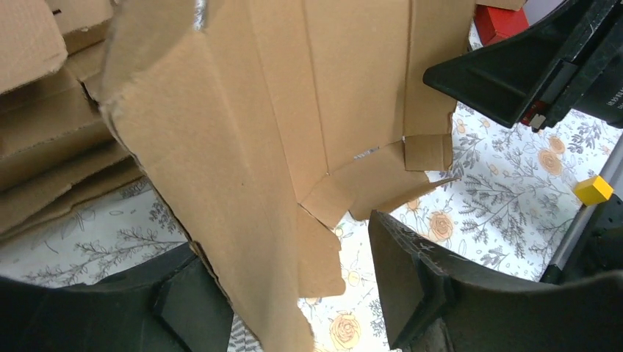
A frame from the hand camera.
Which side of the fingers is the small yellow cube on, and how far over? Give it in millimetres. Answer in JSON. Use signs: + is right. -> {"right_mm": 354}
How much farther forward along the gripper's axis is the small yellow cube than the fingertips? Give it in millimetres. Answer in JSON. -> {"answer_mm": 160}
